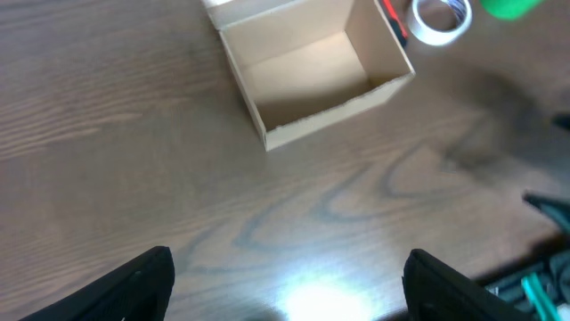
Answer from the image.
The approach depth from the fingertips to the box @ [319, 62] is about 38.8 cm.
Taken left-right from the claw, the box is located 4.9 cm right.
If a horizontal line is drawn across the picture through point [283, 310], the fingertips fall above it.
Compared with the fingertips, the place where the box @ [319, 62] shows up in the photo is higher.
